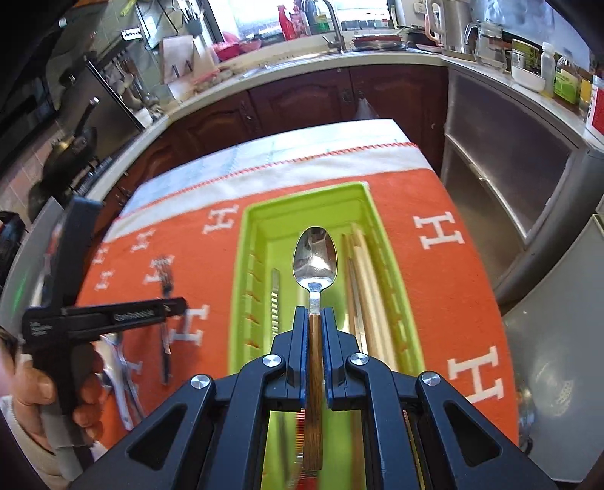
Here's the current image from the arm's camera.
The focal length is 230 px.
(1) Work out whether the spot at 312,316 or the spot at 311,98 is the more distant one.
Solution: spot at 311,98
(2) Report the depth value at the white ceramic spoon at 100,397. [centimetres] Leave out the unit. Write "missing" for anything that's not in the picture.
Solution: missing
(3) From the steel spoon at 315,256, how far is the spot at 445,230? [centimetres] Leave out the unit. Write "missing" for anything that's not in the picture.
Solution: 14.9
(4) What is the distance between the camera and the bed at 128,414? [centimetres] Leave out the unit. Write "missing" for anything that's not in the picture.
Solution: missing
